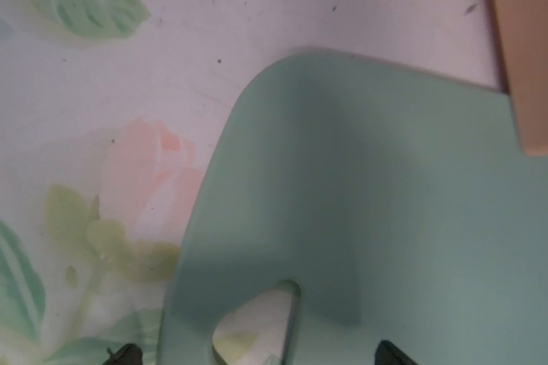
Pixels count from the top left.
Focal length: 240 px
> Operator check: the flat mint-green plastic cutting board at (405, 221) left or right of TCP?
Going by the photo, right.
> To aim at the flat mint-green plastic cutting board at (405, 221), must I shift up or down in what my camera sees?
Shift up.
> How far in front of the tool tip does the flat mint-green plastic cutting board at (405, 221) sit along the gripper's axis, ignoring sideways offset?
Approximately 1.3 in.
